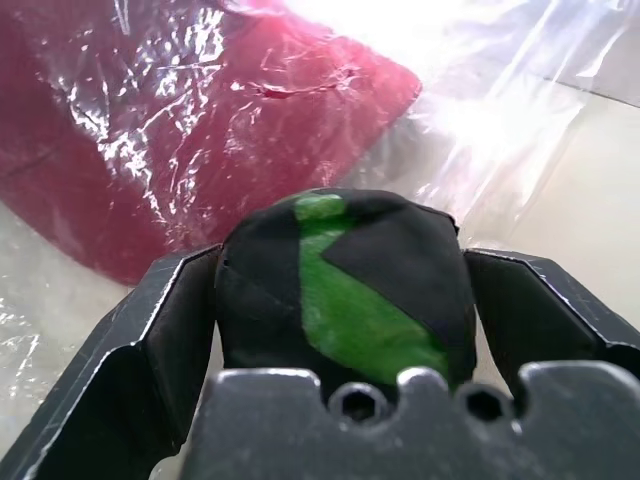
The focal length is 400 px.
the spot at (195, 155) distance to camera = 10.3 cm.
the spot at (167, 231) observed depth = 9.9 cm.
line length the spot at (361, 263) to the spot at (195, 155) = 5.5 cm.
